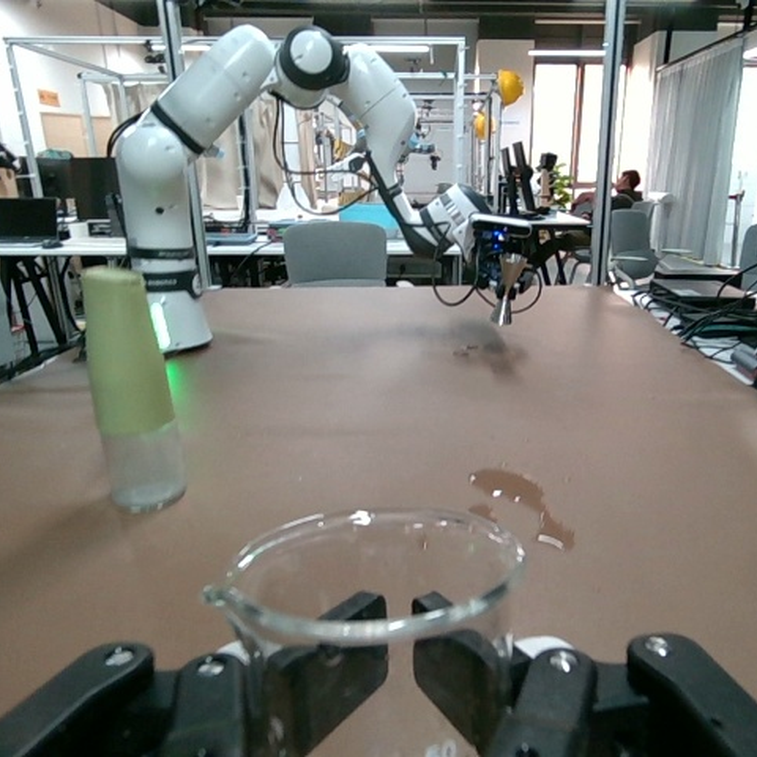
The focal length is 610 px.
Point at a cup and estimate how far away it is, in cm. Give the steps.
Position in the image: (339, 678)
Edges: (237, 633), (510, 633)
Span in the image = 510 − 237 = 273 px
Real span ≈ 5.1 cm
Distance = focal length × real span ÷ span in the image = 610 × 5.1 ÷ 273 = 11.4 cm
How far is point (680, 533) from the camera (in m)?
0.58
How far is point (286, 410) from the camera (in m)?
0.87
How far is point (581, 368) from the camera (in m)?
1.07
